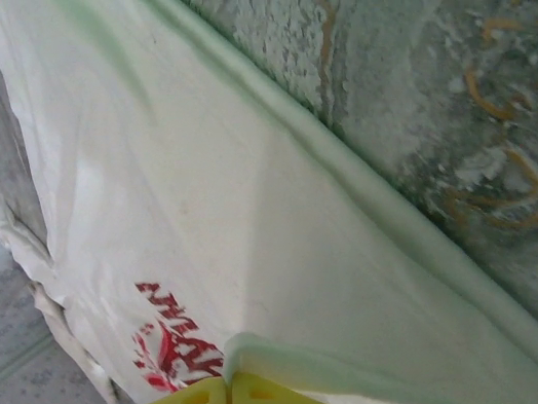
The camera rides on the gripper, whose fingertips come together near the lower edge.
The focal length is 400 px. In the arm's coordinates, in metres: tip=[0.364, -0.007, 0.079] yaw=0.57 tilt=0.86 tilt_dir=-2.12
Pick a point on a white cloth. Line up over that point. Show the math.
White cloth: pixel (208, 216)
Going straight down, the gripper lands at: (373, 254)
Error right in the picture: about -0.077 m
Error up in the picture: about -0.031 m (measured parallel to the ground, though from here the point appears above the landing spot)
Picture right, in the arm's axes = (cos(yaw), sin(yaw)) = (cos(0.57), sin(0.57)) = (0.842, 0.540)
Picture up, in the arm's axes = (-sin(yaw), cos(yaw)) = (-0.540, 0.842)
Move = error right * picture right + error up * picture up = -0.077 * (0.842, 0.540) + (-0.031) * (-0.540, 0.842) = (-0.048, -0.068) m
Target = tip + move = (0.364, -0.007) + (-0.048, -0.068) = (0.316, -0.075) m
Length of the move = sqrt((-0.048)^2 + (-0.068)^2) = 0.083 m
Already lined up (within 0.02 m)? 0.083 >= 0.02, so no
